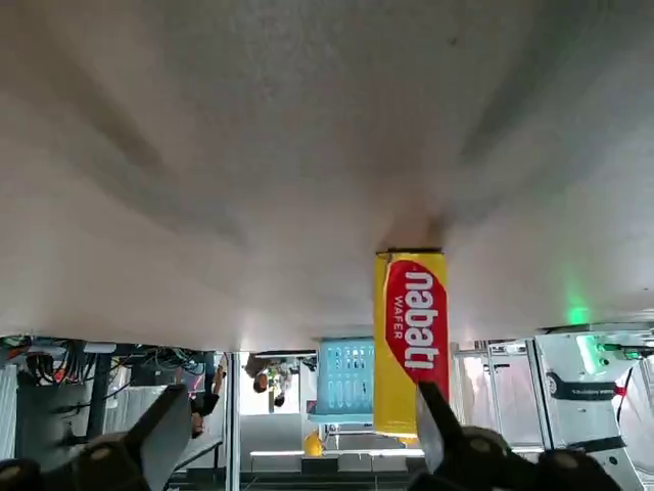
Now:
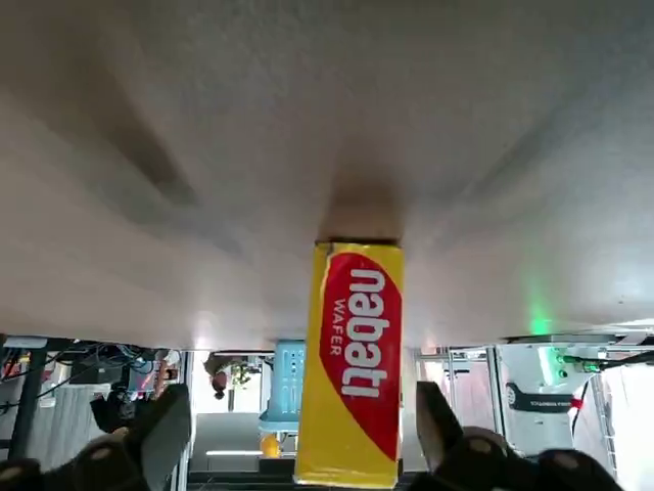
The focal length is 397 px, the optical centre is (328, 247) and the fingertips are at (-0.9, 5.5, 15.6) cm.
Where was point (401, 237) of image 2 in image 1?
[442, 245]
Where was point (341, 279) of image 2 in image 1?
[399, 280]
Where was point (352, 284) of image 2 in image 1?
[407, 284]
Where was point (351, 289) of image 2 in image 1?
[406, 288]
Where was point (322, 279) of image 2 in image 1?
[383, 281]
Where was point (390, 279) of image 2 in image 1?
[437, 279]
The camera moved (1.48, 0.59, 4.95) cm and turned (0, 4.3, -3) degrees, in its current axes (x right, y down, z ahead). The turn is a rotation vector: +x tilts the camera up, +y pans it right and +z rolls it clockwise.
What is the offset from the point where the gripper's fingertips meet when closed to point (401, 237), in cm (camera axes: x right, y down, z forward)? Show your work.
Match in image 1: (442, 245)
Lens distortion: small
With the camera's turn undone = (442, 245) rotated by (0, -4.3, 3) degrees = (410, 250)
Disparity in y = 250 - 237 = 13 px
Pixels from centre = 250 - 247 = 3 px
Depth = (focal length · move down - pixels from centre · move ahead) / disparity = (397 · 0.59 - 3 · 4.95) / 13 = (234.23 - 14.85) / 13 = 219.38 / 13 = 16.9 cm
Right of the camera = (x - centre x) · depth / focal length = (401 - 328) · 16.9 / 397 = 3.1 cm
Down from the camera = (y - centre y) · depth / focal length = (237 - 247) · 16.9 / 397 = -0.4 cm
Offset = (right, down, depth) - fingertips = (3.1, -0.4, 16.9) - (-0.9, 5.5, 15.6) = (4.0, -5.9, 1.3) cm
If I closed now, would that point be between the fingertips? no
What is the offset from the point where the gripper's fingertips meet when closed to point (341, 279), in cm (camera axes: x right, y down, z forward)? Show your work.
Match in image 1: (399, 280)
Lens distortion: small
With the camera's turn undone = (399, 280) rotated by (0, -4.3, 3) degrees = (367, 283)
Disparity in x = 367 - 341 = 26 px
Pixels from centre = 367 - 328 = 39 px
Depth = (focal length · move right - pixels from centre · move ahead) / disparity = (397 · 1.48 - 39 · 4.95) / 26 = (587.56 - 193.05) / 26 = 394.51 / 26 = 15.2 cm
Right of the camera = (x - centre x) · depth / focal length = (341 - 328) · 15.2 / 397 = 0.5 cm
Down from the camera = (y - centre y) · depth / focal length = (279 - 247) · 15.2 / 397 = 1.2 cm
Offset = (right, down, depth) - fingertips = (0.5, 1.2, 15.2) - (-0.9, 5.5, 15.6) = (1.4, -4.3, -0.4) cm
If I closed now, would that point be between the fingertips? no
